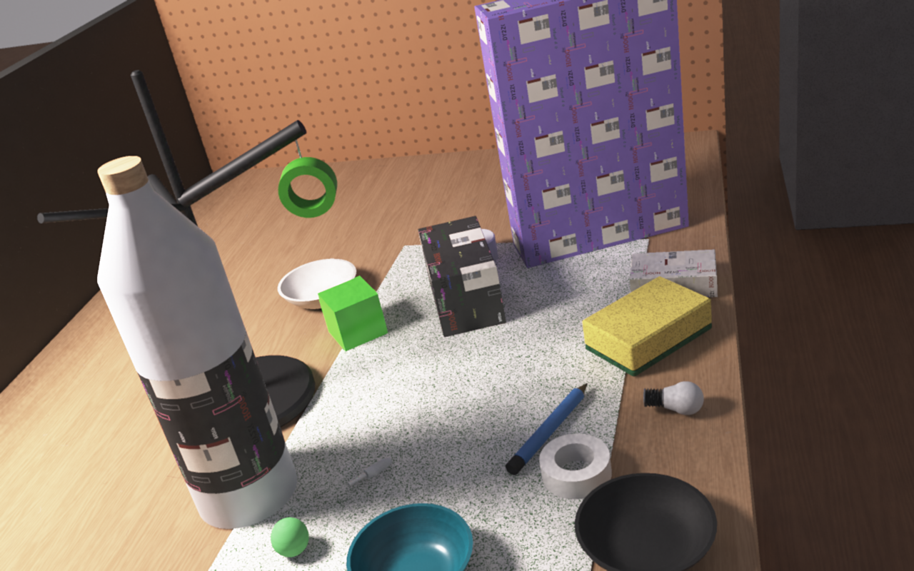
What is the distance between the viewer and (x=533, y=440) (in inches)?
30.45

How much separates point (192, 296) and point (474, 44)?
740 mm

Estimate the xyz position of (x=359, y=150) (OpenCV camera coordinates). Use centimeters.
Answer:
(-14.9, -20.7, 140.6)

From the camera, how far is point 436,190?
1.268m

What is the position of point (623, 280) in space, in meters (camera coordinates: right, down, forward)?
(0.178, -0.006, 0.986)

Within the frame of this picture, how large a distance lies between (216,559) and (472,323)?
34.7 centimetres

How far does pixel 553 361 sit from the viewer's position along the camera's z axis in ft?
2.899

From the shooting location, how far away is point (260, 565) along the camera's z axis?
72.3cm

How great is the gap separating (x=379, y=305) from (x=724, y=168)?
60.6 centimetres

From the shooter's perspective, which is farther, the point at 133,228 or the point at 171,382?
the point at 171,382

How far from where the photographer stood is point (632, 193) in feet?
3.354

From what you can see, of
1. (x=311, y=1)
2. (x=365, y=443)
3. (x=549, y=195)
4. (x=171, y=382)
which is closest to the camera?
(x=171, y=382)

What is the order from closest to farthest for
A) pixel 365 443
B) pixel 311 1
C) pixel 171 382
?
pixel 171 382 → pixel 365 443 → pixel 311 1

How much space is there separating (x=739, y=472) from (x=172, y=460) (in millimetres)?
506

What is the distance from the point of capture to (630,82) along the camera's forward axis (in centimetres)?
95.9

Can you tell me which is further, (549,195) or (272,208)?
(272,208)

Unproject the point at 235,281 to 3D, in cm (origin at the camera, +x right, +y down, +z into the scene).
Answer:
(-27.4, -0.5, 114.3)

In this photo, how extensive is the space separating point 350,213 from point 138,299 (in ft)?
2.032

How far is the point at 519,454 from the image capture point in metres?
0.762

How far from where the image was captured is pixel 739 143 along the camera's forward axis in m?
2.837

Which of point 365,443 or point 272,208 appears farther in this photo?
point 272,208

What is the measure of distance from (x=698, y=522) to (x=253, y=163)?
457 millimetres

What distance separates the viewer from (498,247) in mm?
1097
